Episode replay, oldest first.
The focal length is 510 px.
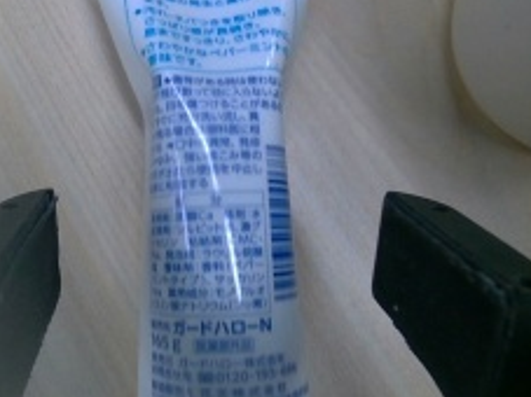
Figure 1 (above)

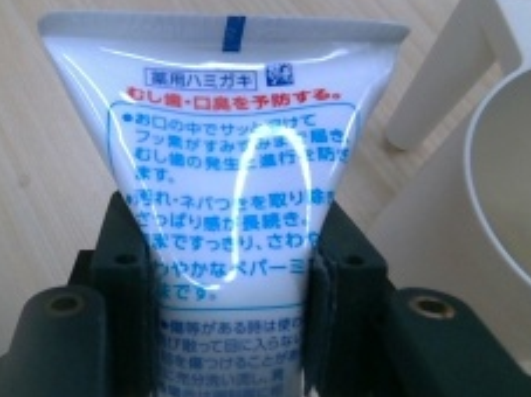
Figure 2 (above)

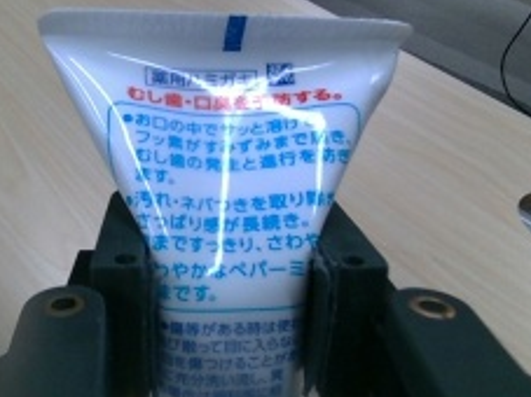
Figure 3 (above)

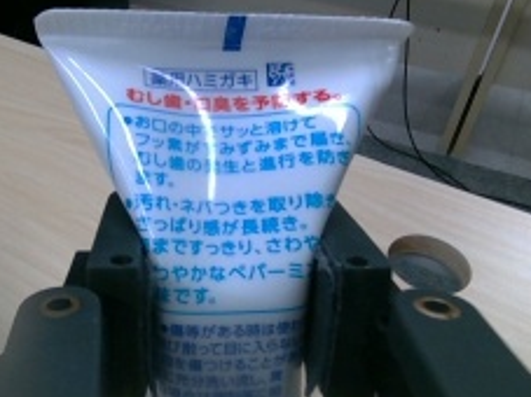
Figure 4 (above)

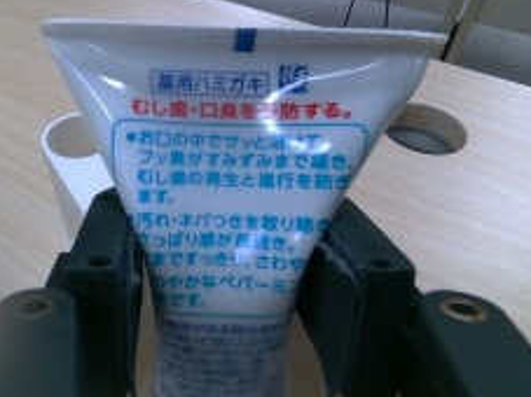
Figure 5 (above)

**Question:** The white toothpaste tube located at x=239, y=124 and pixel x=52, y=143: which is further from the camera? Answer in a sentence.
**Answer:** Of the white toothpaste tube located at x=239, y=124 and pixel x=52, y=143, the more remote from the camera is pixel x=52, y=143.

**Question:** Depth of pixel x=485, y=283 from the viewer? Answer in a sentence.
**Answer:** The z-distance from the camera to pixel x=485, y=283 is 9.7 inches.

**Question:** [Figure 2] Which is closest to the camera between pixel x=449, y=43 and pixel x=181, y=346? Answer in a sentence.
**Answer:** Of pixel x=449, y=43 and pixel x=181, y=346, the one in front from the camera's view is pixel x=181, y=346.

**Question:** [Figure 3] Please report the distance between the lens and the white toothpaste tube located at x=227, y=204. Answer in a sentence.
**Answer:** The distance between the lens and the white toothpaste tube located at x=227, y=204 is 3.3 inches.

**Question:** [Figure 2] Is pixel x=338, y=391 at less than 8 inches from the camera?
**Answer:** Yes.

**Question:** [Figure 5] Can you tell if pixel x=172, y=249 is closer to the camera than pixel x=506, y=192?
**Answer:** Yes.

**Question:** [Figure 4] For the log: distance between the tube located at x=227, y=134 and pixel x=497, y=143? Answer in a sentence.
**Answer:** Taking depth into account, the tube located at x=227, y=134 and pixel x=497, y=143 are 61.3 inches apart.

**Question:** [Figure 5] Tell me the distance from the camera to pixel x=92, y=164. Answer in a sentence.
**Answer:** The camera is separated from pixel x=92, y=164 by 4.7 inches.

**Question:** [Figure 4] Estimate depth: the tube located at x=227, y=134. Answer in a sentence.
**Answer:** The tube located at x=227, y=134 is at a depth of 3.1 inches.

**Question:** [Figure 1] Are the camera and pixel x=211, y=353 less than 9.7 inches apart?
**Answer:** Yes.

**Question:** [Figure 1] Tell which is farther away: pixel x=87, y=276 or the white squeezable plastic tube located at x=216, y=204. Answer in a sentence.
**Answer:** Between the white squeezable plastic tube located at x=216, y=204 and pixel x=87, y=276, the one that lies farther from the camera is pixel x=87, y=276.

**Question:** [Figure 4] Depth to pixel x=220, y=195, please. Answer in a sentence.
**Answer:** In camera coordinates, pixel x=220, y=195 has a depth of 3.2 inches.

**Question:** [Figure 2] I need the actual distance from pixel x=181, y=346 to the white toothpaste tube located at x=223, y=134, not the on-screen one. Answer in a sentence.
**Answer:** The actual distance between pixel x=181, y=346 and the white toothpaste tube located at x=223, y=134 is close to 1.4 inches.

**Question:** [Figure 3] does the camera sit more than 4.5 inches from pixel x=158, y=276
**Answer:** No.

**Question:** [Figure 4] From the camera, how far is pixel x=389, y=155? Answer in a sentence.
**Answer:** The picture puts pixel x=389, y=155 at a depth of 62.1 inches.

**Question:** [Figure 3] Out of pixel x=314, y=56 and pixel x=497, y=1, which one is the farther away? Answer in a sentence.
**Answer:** Of the pair pixel x=314, y=56 and pixel x=497, y=1, the one farther out is pixel x=497, y=1.

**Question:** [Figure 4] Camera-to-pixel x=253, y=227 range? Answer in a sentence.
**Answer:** The distance from the camera to pixel x=253, y=227 comes out to 3.2 inches.

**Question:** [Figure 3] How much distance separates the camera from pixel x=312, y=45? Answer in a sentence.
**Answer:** Pixel x=312, y=45 is at a depth of 3.3 inches.

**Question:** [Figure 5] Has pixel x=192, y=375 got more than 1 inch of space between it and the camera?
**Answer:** Yes.

